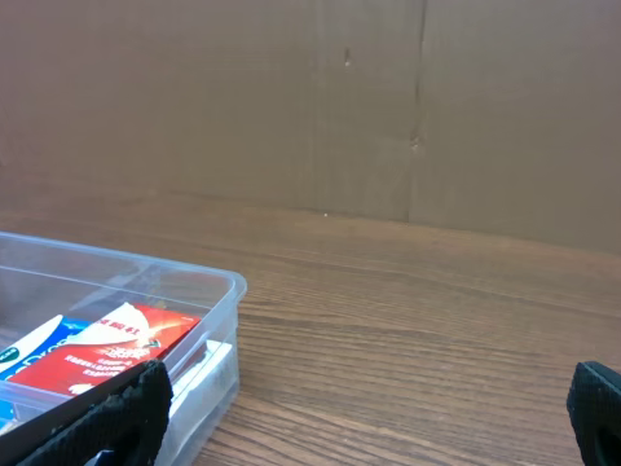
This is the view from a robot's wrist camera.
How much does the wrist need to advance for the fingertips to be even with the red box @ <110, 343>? 14.1 cm
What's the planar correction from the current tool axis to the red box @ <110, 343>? Left: 16.4 cm, down: 10.6 cm
